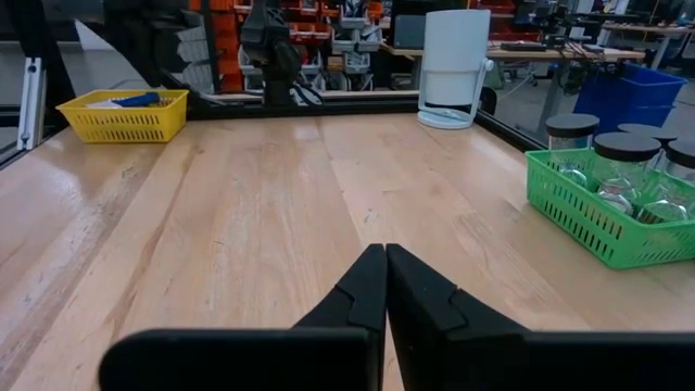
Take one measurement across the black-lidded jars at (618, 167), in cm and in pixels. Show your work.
Physical size: about 4.6 cm
Endpoints: (595, 158), (644, 178)
Size in pixels = sqrt((644 - 595)^2 + (178 - 158)^2) = 53 px
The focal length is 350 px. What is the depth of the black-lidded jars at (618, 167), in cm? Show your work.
Depth = focal length * physical size / size in pixels = 350 * 4.6 / 53 = 30.4 cm
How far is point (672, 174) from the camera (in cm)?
30.5
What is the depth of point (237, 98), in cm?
68.9
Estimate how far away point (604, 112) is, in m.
2.54
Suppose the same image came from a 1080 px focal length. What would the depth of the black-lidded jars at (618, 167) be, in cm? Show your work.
Depth = focal length * physical size / size in pixels = 1080 * 4.6 / 53 = 93.7 cm
